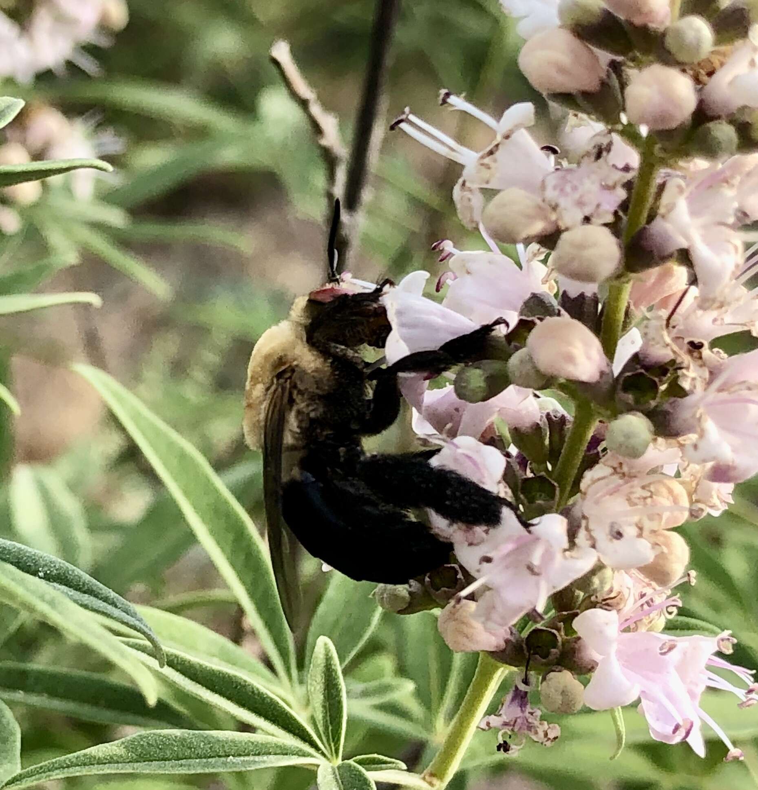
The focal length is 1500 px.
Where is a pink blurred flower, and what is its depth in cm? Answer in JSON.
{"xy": [658, 677], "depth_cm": 7.3}
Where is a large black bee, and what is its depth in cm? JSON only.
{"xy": [330, 449], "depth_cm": 8.1}
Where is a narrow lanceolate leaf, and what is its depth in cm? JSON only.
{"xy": [207, 517], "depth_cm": 8.6}
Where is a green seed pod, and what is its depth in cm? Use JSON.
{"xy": [481, 380], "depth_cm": 7.1}
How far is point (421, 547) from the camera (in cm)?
7.4
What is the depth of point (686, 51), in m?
0.066
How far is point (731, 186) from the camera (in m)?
0.069
